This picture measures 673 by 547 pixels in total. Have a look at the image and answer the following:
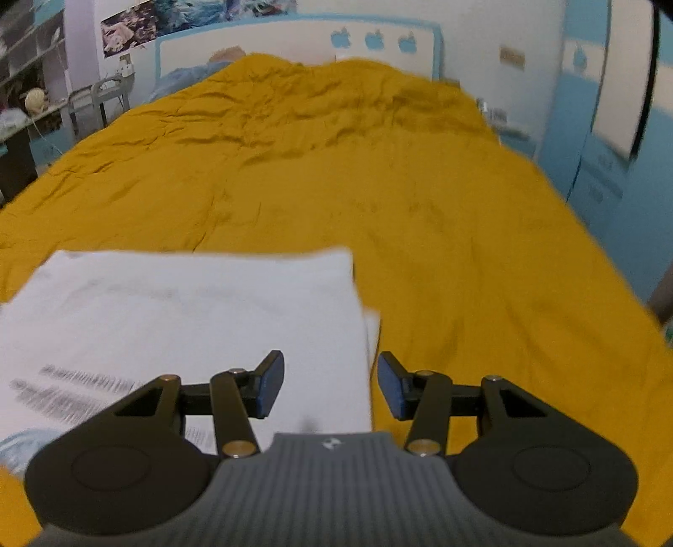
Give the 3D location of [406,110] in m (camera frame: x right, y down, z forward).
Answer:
(0.235, -0.552, 0.864)

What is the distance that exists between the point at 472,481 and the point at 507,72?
184.5 cm

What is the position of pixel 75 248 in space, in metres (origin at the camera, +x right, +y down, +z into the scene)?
(-0.375, -0.053, 0.343)

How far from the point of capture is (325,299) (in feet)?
0.894

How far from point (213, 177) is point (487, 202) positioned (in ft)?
1.493

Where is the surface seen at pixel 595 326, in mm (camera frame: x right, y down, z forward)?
(275, 44, 240)

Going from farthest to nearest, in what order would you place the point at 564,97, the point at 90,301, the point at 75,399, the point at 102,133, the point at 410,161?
the point at 564,97 → the point at 102,133 → the point at 410,161 → the point at 90,301 → the point at 75,399

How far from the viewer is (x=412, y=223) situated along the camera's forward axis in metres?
0.372

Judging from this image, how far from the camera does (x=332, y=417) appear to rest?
193 millimetres

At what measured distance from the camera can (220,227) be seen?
0.369 m

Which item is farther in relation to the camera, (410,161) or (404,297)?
(410,161)

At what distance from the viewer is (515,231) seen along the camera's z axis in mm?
373

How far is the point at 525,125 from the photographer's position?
1.351m

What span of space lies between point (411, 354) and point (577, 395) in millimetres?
154

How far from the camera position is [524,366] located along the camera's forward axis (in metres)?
0.217

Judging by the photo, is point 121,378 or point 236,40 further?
point 236,40

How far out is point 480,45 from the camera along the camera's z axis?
3.615 feet

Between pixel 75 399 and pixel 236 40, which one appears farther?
pixel 236 40

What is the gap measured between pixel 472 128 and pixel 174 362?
1.061 m

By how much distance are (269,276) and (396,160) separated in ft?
1.248

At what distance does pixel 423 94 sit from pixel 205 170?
2.654 ft

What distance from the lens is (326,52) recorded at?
118.7 centimetres

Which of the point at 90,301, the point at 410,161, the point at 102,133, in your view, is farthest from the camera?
the point at 102,133
